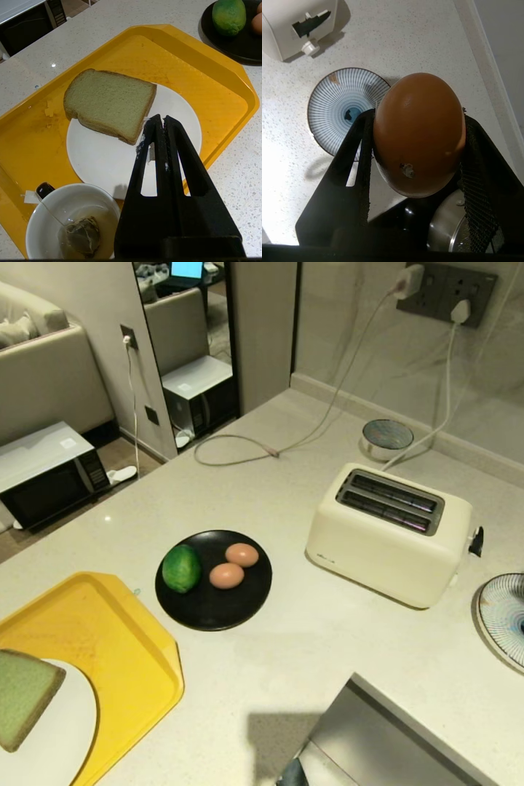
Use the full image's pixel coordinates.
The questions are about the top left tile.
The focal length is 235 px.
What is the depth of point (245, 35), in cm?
47.9
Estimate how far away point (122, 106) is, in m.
0.375
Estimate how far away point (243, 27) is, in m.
0.448
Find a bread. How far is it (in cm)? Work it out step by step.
Location: (109, 103)
Edges: (69, 86), (146, 115)
Size in the image = √((146 - 69)² + (115 - 86)²) = 82 px
Physical size ≈ 13.4 cm
Depth = focal length × physical size / size in the image = 235 × 13.4 / 82 = 38.4 cm
